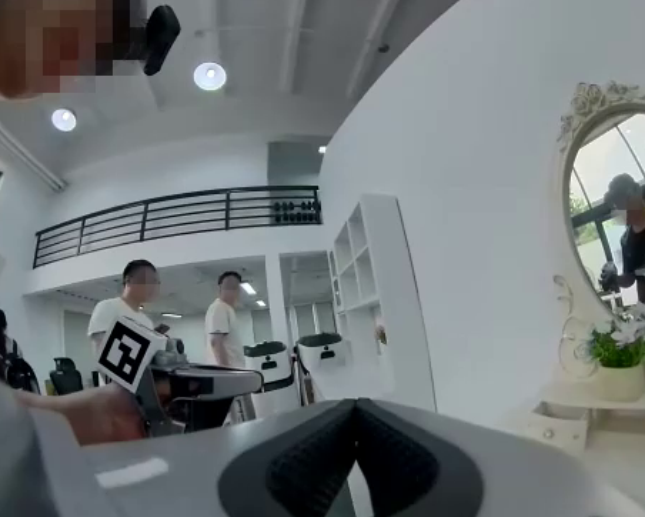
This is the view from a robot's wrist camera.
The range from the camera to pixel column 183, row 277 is 430.6 centimeters.
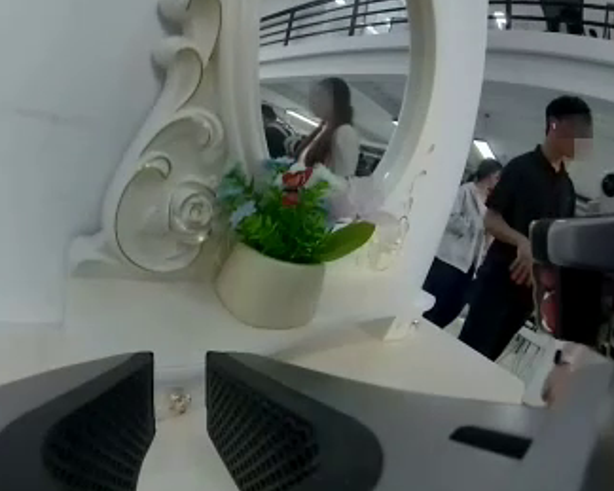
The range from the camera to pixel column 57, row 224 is 22.3 centimeters.
